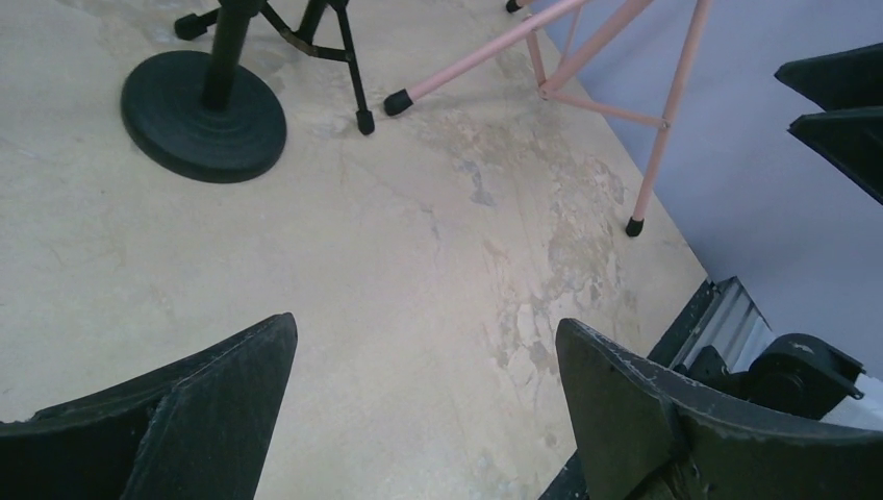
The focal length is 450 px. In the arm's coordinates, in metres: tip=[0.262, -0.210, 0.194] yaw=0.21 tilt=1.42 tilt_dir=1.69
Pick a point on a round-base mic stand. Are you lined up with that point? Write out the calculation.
Round-base mic stand: pixel (203, 115)
Going straight down, the gripper lands at: (285, 422)
Gap right in the image ≈ -0.101 m
Gap up in the image ≈ 0.191 m
Image right, in the arm's axes = (cos(yaw), sin(yaw)) = (cos(0.21), sin(0.21)) = (0.978, 0.208)
Image up, in the arm's axes = (-sin(yaw), cos(yaw)) = (-0.208, 0.978)
Move = gap right × image right + gap up × image up = -0.101 × (0.978, 0.208) + 0.191 × (-0.208, 0.978) = (-0.139, 0.166) m
New position = tip + move = (0.262, -0.210) + (-0.139, 0.166) = (0.123, -0.044) m
Distance to move = √((-0.139)² + 0.166²) = 0.217 m
Lined up (within 0.02 m)? 0.217 ≥ 0.02, so no
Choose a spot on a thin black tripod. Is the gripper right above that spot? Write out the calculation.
Thin black tripod: pixel (192, 26)
Going straight down, the gripper lands at: (285, 422)
Gap right in the image ≈ -0.133 m
Gap up in the image ≈ 0.275 m
Image right, in the arm's axes = (cos(yaw), sin(yaw)) = (cos(0.21), sin(0.21)) = (0.978, 0.208)
Image up, in the arm's axes = (-sin(yaw), cos(yaw)) = (-0.208, 0.978)
Move = gap right × image right + gap up × image up = -0.133 × (0.978, 0.208) + 0.275 × (-0.208, 0.978) = (-0.187, 0.241) m
New position = tip + move = (0.262, -0.210) + (-0.187, 0.241) = (0.075, 0.031) m
Distance to move = √((-0.187)² + 0.241²) = 0.305 m
Lined up (within 0.02 m)? 0.305 ≥ 0.02, so no
